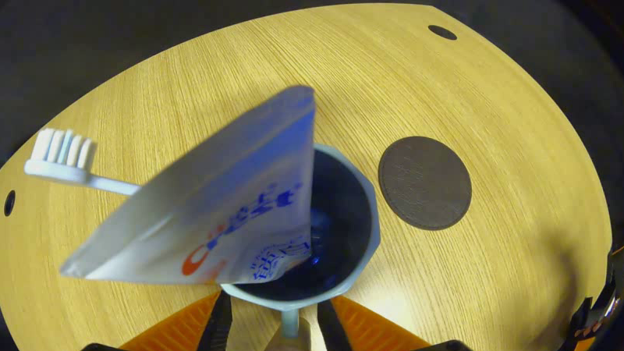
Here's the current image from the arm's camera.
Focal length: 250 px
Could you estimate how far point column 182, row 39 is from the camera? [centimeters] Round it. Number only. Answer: 33
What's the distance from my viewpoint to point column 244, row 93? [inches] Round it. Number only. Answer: 12
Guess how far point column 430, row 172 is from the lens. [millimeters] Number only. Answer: 260
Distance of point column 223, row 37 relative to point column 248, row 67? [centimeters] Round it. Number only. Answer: 12
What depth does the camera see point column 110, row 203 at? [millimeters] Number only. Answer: 233
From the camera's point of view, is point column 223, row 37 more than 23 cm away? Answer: Yep
